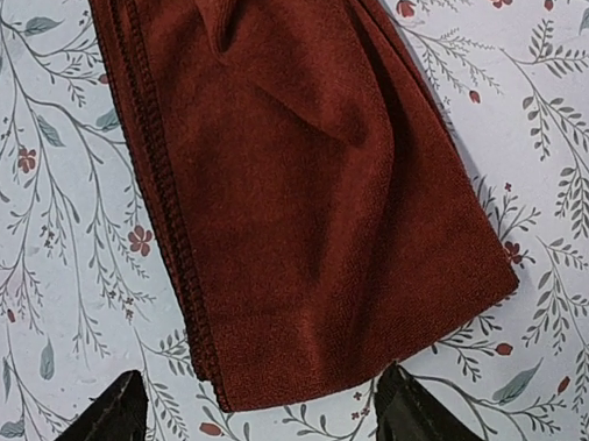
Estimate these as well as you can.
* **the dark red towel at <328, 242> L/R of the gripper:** Right
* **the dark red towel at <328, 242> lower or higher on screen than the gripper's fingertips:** Higher
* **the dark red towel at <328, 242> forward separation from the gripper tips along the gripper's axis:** 74 mm
